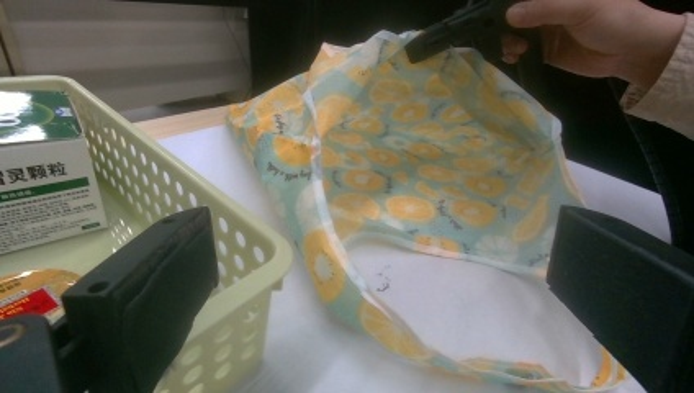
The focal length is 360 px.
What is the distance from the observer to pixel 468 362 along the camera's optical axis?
0.214m

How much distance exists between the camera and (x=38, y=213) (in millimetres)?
229

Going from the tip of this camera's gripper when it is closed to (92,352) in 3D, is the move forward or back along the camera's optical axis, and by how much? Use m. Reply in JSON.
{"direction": "back", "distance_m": 0.057}

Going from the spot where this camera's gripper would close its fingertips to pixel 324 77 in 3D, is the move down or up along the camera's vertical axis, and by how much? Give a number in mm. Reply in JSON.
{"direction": "up", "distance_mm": 110}

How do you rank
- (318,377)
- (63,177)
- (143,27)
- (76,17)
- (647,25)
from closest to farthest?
(318,377) → (63,177) → (647,25) → (76,17) → (143,27)

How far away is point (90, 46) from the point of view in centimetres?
123.3

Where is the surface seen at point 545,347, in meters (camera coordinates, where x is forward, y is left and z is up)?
(0.239, -0.136, -0.104)

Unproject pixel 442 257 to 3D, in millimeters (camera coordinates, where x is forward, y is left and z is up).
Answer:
(300, -82, -53)

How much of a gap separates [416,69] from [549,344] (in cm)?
26.2

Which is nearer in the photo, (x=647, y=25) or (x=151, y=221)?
(x=151, y=221)

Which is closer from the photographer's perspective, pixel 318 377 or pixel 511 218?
pixel 318 377

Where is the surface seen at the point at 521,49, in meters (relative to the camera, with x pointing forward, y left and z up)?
(0.330, -0.165, 0.137)

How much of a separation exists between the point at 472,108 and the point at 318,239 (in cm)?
23.1

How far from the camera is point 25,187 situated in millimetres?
217

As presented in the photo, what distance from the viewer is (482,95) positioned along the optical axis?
34.8 centimetres

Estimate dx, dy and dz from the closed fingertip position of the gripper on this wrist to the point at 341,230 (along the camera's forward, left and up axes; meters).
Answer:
(0.194, 0.014, -0.023)

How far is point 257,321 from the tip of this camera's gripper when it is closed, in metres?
0.099

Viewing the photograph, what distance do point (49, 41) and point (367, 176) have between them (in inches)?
53.31

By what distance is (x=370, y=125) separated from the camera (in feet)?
1.231

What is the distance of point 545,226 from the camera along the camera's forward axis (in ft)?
1.050

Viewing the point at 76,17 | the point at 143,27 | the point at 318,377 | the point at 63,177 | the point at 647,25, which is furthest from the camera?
the point at 143,27

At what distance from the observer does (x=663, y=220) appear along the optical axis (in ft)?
1.417

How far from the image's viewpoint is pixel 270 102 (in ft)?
1.122

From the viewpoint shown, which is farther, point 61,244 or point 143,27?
point 143,27

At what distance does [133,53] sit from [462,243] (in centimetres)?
149.0

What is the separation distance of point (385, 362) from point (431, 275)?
89 millimetres

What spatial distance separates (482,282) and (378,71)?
0.214 metres
